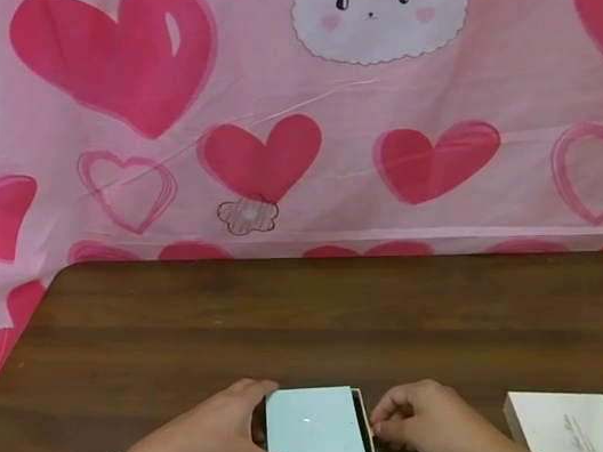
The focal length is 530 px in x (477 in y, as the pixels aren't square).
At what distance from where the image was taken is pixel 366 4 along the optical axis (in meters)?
0.555

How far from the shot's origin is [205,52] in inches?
22.57

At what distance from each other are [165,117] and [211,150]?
7.7cm

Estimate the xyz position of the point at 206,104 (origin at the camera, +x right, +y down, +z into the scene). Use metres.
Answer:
(-0.115, -0.164, 0.619)

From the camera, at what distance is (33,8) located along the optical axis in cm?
52.2

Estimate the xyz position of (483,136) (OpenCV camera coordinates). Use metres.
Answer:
(0.221, -0.126, 0.692)

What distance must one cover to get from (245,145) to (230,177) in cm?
6.2

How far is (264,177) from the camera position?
0.708 metres

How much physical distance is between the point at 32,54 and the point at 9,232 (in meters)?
0.278

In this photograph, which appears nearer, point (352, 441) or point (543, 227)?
point (352, 441)

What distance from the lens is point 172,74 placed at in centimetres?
58.9

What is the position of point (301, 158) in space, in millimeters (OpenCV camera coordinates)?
(-2, -98, 685)

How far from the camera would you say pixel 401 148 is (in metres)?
0.688

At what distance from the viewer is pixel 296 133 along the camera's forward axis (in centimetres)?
66.0

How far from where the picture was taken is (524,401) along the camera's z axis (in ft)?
1.910

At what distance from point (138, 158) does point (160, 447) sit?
0.395 meters

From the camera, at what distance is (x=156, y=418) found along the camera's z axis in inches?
24.18

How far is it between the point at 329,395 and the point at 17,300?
0.471 metres

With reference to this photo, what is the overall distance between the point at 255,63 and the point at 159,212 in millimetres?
288
